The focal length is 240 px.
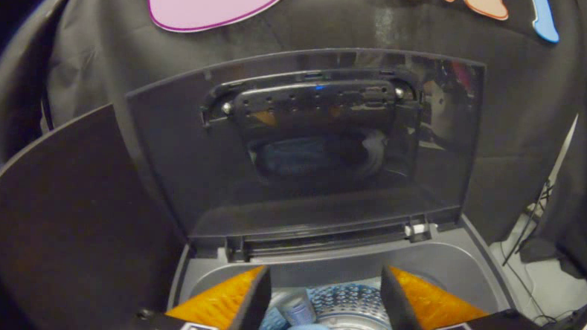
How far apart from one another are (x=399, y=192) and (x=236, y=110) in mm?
201

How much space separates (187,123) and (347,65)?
0.161 m

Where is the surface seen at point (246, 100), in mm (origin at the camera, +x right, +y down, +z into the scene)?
(-42, -64, 204)

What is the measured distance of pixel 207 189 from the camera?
0.260 metres

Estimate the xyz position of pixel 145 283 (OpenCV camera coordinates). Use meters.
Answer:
(-0.183, 0.151, 0.214)

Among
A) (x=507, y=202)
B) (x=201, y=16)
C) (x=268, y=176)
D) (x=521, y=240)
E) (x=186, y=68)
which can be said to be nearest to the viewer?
(x=268, y=176)

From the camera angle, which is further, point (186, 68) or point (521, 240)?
point (521, 240)

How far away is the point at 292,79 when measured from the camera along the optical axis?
19.9 centimetres

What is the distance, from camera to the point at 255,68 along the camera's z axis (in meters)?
0.197

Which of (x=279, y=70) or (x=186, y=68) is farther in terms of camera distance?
(x=186, y=68)

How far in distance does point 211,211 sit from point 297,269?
130mm

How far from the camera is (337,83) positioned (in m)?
0.196

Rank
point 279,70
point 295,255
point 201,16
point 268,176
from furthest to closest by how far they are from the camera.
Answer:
point 201,16, point 295,255, point 268,176, point 279,70

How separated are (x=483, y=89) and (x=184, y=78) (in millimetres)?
301

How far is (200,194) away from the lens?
263 mm

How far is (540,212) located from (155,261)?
4.470 ft

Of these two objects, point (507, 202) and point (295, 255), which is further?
point (507, 202)

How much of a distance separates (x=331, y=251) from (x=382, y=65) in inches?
9.49

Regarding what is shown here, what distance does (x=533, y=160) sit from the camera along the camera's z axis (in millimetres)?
473

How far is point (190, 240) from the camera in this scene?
0.298 metres

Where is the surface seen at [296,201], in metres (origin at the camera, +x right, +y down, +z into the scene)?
(0.003, 0.046, 0.268)

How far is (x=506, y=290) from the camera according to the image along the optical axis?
0.496 feet

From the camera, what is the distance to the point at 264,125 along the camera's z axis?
0.217 m
